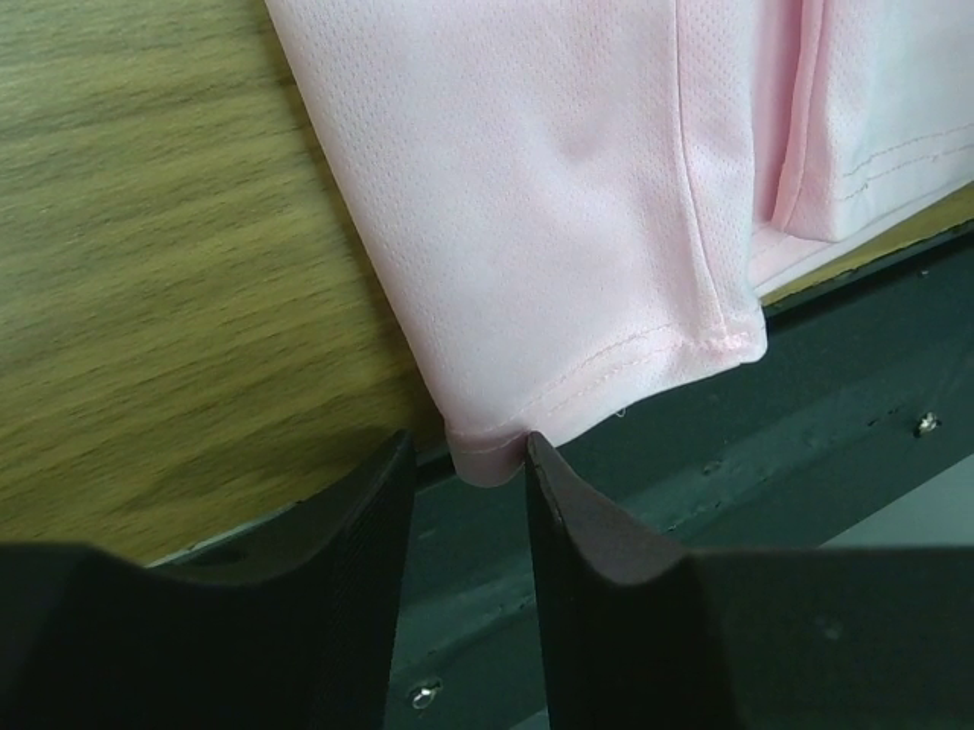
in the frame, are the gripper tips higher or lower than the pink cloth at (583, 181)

Lower

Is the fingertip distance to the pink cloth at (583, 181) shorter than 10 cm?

Yep

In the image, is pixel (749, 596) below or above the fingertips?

Below

